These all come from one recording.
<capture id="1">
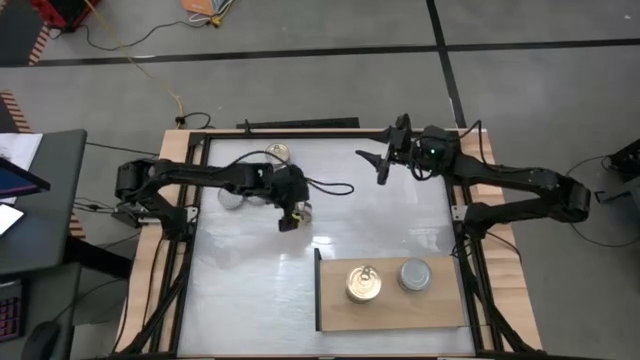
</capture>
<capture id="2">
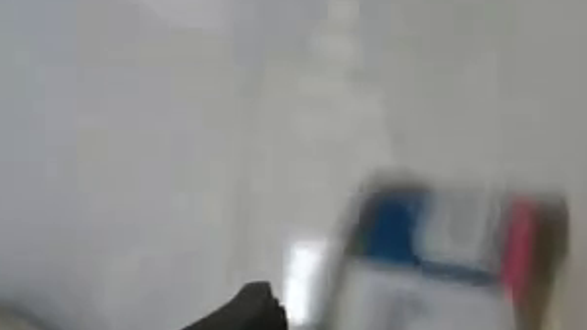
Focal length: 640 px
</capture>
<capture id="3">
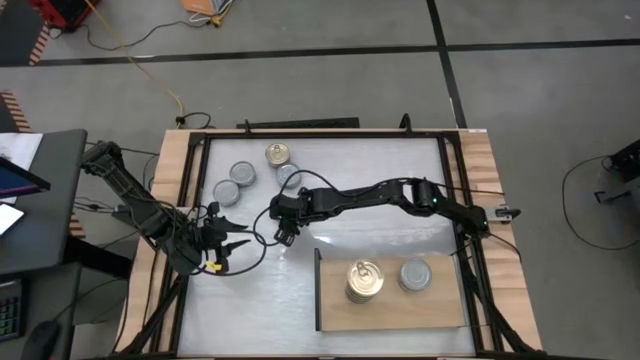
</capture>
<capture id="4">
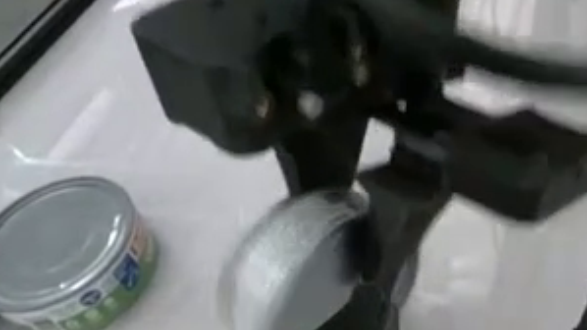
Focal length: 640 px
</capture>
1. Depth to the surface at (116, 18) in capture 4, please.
I'd say 576 millimetres.
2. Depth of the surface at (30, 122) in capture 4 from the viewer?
The camera is 500 millimetres from the surface at (30, 122) in capture 4.
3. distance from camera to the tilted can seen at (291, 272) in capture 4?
The depth is 227 millimetres.
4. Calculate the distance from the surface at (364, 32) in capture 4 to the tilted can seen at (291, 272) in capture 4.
Looks like 87 millimetres.
